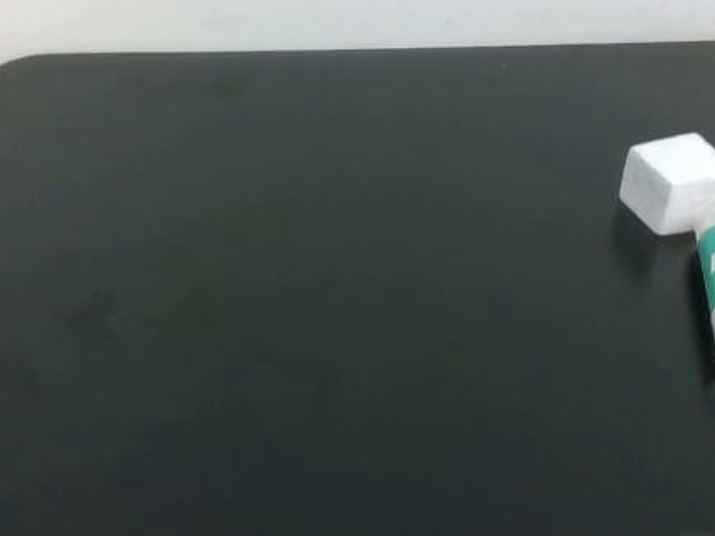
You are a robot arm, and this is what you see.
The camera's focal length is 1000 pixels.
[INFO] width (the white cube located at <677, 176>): 1.7 inches
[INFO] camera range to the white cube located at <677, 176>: 17.0 inches
